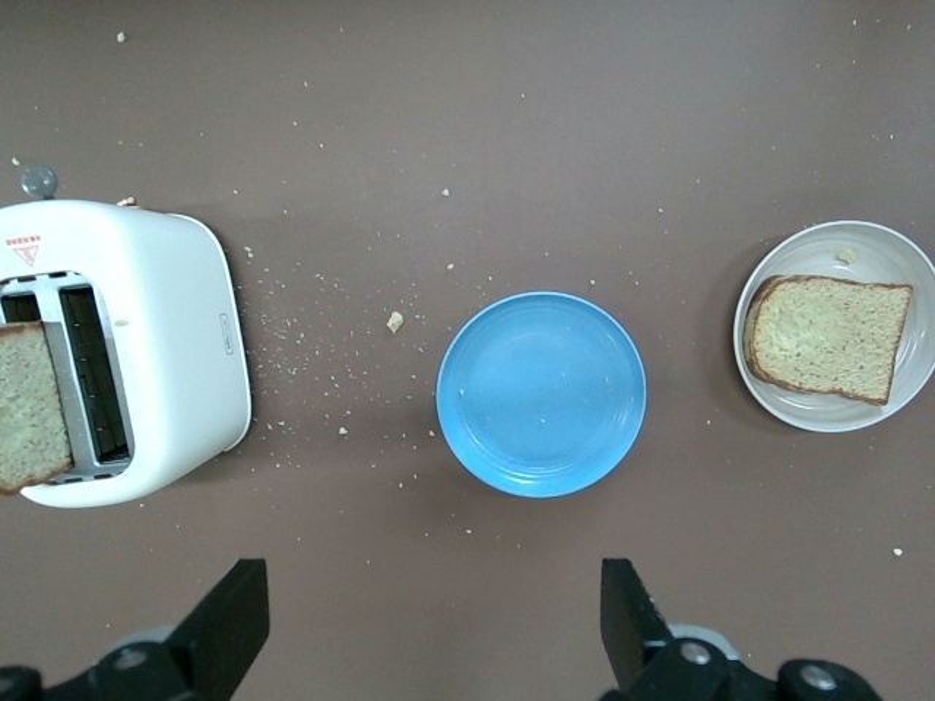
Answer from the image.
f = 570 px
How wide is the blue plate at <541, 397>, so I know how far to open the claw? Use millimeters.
196 mm.
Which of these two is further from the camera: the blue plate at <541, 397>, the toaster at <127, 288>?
The blue plate.
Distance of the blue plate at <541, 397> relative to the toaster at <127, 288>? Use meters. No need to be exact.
0.36 m.
